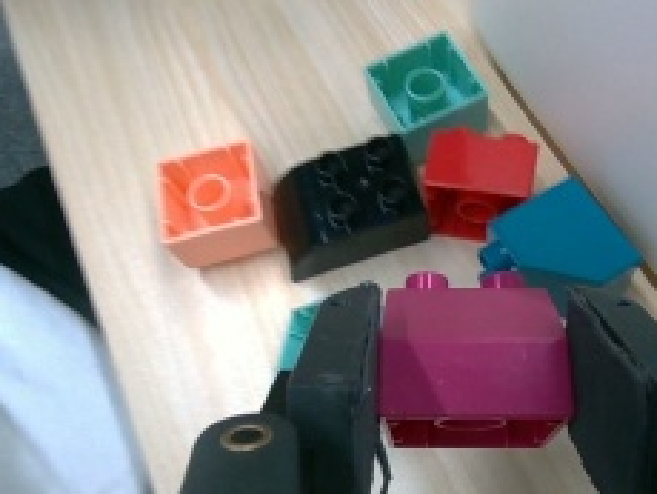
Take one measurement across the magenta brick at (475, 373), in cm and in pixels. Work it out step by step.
True span ≈ 3.0 cm
Edges: (475, 289), (475, 446)
Span in pixels = 446 − 289 = 157 px
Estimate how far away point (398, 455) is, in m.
0.181
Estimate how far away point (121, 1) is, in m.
0.266
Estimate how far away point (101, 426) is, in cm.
22.1
